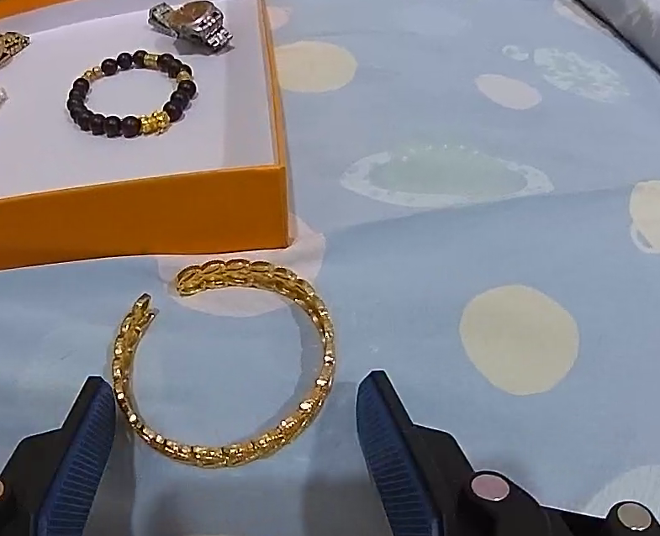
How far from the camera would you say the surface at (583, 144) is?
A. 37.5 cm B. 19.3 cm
B. 19.3 cm
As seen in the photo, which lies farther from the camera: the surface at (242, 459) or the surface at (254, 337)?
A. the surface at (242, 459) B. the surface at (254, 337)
B. the surface at (254, 337)
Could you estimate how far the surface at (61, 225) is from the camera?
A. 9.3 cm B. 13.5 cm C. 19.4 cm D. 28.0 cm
B. 13.5 cm
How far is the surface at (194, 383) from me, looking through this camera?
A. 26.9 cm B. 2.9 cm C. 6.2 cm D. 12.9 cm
D. 12.9 cm
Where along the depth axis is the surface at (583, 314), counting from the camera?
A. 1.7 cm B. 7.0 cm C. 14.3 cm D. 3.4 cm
C. 14.3 cm
